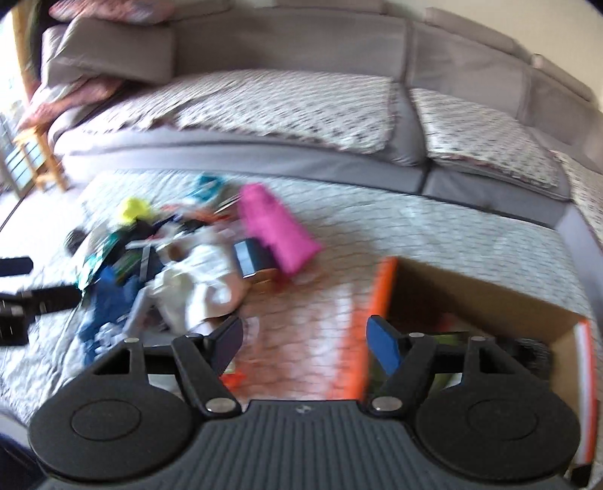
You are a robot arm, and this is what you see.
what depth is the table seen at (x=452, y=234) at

41.9 cm

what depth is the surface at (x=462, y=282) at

24.8 cm

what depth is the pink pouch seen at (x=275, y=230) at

35.5 cm

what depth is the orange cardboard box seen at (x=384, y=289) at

23.6 cm

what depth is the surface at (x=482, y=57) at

96.2 cm

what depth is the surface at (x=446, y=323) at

28.7 cm

